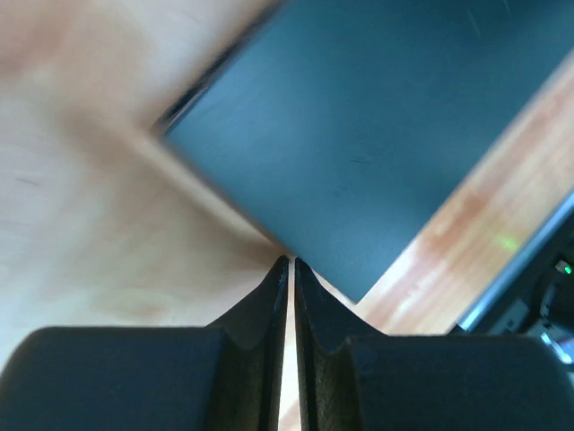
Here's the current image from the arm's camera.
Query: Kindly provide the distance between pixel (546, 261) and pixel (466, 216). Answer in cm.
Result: about 9.1 centimetres
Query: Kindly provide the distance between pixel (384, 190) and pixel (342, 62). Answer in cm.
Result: about 5.1 centimetres
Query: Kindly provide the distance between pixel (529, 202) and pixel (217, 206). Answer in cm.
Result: about 19.6 centimetres
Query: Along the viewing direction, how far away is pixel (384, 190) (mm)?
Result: about 136 millimetres
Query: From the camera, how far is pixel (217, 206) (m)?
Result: about 0.129 metres
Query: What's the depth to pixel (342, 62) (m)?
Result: about 0.109 metres
